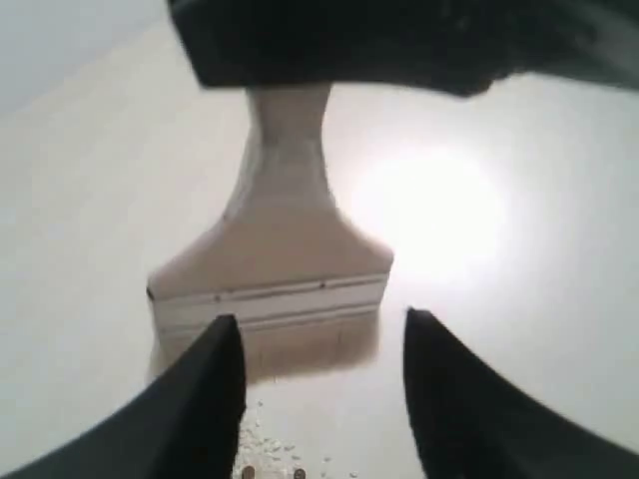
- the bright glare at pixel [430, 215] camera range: 45.7 cm
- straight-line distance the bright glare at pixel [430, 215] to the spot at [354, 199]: 7.2 cm
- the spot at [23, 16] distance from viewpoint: 47.9 cm
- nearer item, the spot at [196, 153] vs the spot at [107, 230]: the spot at [107, 230]
